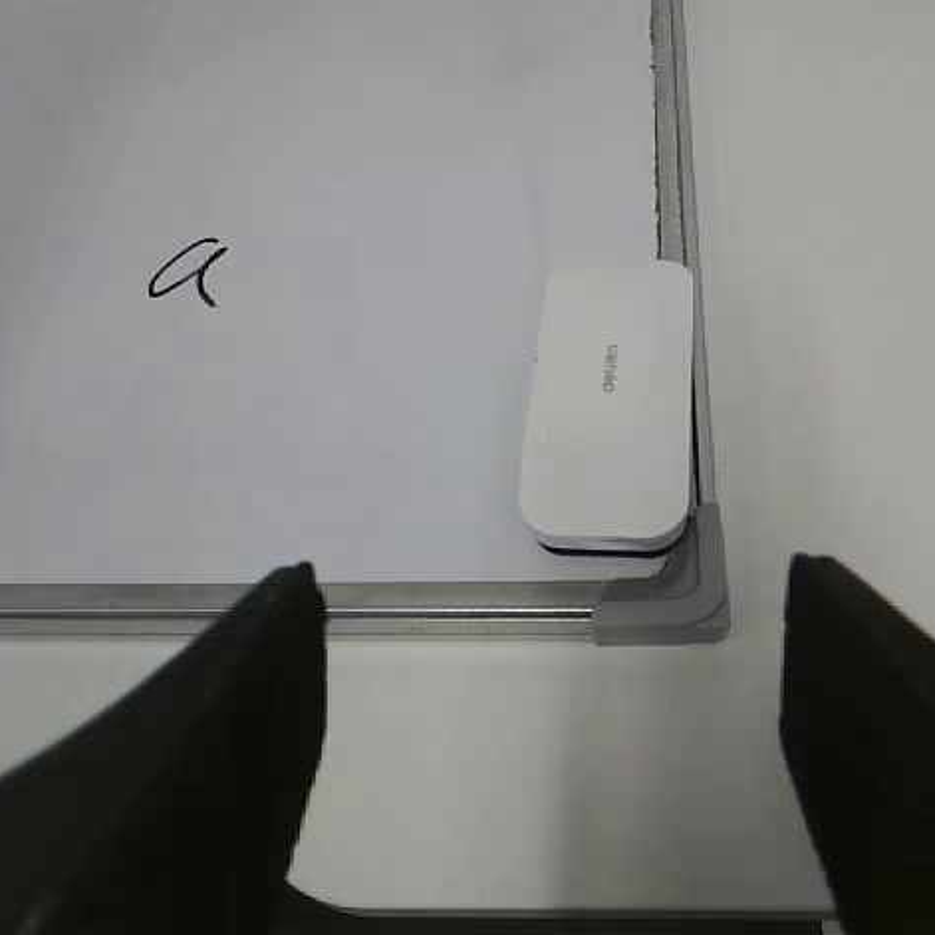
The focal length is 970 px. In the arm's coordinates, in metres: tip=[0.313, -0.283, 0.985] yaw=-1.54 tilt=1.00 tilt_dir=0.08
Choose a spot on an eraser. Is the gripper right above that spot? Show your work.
Eraser: at (608, 403)
Spot straight below the gripper: (587, 883)
Offset right in the image ≈ 0.014 m
Offset up in the image ≈ 0.170 m
Image right, in the arm's axes = (cos(yaw), sin(yaw)) = (cos(-1.54), sin(-1.54)) = (0.031, -1.000)
Image up, in the arm's axes = (-sin(yaw), cos(yaw)) = (1.000, 0.031)
Move = offset right * image right + offset up * image up = 0.014 * (0.031, -1.000) + 0.170 * (1.000, 0.031) = (0.170, -0.009) m
Target = tip + move = (0.313, -0.283) + (0.170, -0.009) = (0.483, -0.292) m
Distance to move = sqrt(0.170^2 + (-0.009)^2) = 0.170 m
Lined up (within 0.02 m)? 0.170 >= 0.02, so no
